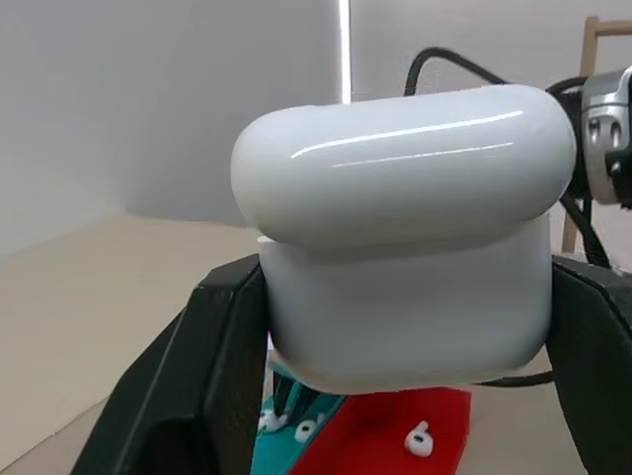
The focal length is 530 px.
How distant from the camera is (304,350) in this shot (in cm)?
9.2

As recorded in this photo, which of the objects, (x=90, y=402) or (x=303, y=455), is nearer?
(x=303, y=455)

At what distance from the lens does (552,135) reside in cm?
7.3

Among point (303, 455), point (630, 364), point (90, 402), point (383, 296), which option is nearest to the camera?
point (630, 364)

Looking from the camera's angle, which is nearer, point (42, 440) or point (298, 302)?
point (298, 302)

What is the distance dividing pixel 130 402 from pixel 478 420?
0.31 m

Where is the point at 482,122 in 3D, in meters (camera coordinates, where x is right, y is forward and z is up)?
(0.024, 0.074, 0.017)

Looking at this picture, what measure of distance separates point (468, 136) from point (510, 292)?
29 mm

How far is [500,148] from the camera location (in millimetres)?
72

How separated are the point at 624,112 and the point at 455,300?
0.20 m

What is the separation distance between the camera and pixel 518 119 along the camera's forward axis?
0.07m

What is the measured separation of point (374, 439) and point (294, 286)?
10.52 inches

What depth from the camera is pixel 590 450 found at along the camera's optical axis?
0.241ft

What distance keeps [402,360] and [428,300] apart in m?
0.01

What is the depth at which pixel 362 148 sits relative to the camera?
0.07 m

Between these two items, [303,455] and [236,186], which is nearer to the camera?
[236,186]

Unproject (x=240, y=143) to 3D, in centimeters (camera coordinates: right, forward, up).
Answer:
(-1.1, 8.2, 1.4)

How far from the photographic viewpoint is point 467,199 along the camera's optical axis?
0.243 feet

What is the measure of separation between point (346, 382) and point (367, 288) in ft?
0.06

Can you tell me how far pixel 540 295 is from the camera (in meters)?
0.09

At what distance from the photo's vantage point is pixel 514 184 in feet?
0.24

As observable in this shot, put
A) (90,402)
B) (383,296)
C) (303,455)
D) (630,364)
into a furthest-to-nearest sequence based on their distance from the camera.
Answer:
1. (90,402)
2. (303,455)
3. (383,296)
4. (630,364)

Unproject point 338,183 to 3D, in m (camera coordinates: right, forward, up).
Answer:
(0.003, 0.075, 0.008)
